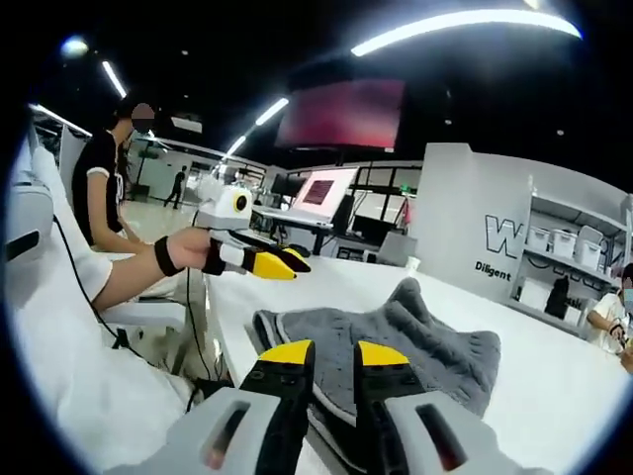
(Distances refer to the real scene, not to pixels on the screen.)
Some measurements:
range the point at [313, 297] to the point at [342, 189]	17.9 in
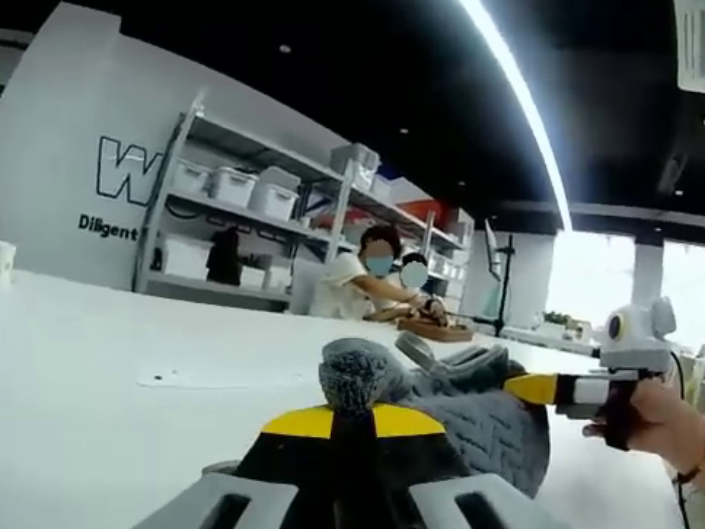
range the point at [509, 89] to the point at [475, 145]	39.6 in
